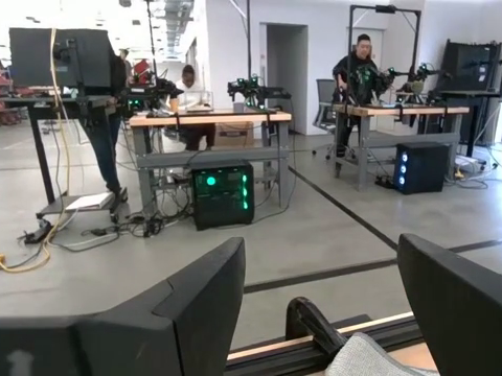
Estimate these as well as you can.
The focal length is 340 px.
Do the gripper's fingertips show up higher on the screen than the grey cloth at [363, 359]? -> yes
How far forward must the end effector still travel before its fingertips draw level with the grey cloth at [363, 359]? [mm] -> approximately 127 millimetres
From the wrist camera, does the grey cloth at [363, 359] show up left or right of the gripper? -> right
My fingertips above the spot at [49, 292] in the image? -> yes
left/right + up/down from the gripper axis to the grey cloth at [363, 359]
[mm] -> right: 53 millimetres, down: 180 millimetres
